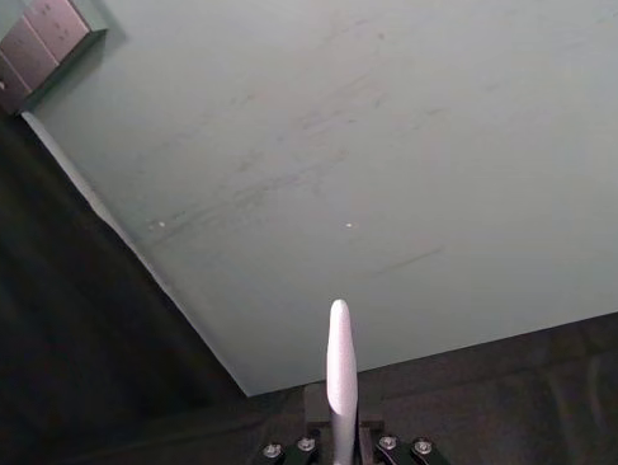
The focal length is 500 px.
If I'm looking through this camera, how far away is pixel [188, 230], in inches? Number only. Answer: 34.9
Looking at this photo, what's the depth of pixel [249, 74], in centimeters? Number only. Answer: 70.2
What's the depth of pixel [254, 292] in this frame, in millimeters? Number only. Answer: 902
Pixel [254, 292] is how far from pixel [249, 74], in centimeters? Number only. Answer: 38.8
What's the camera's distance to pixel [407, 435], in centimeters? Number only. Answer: 37.3
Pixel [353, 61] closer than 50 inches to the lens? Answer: Yes.
